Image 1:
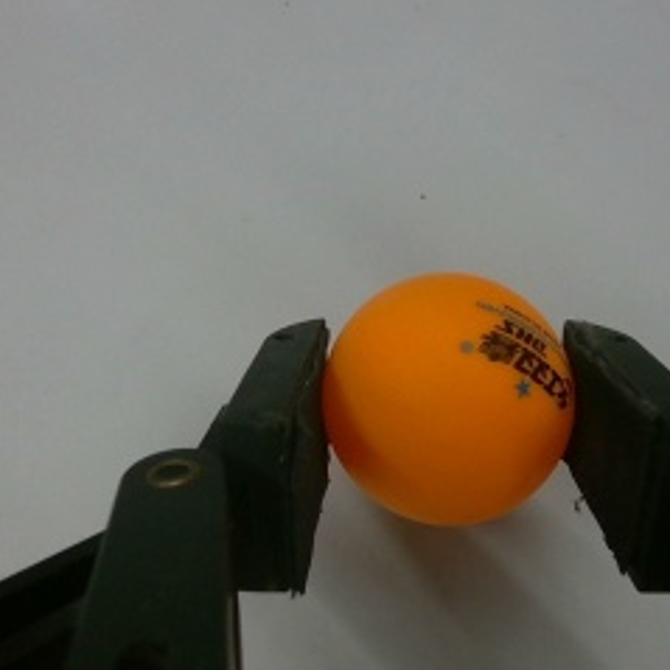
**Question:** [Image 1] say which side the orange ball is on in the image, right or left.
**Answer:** Right.

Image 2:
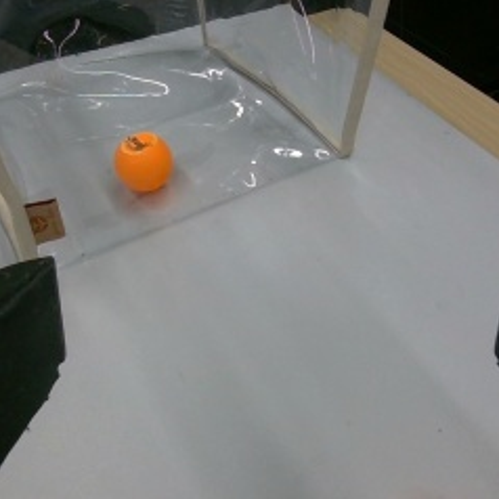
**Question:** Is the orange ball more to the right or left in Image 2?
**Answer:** Left.

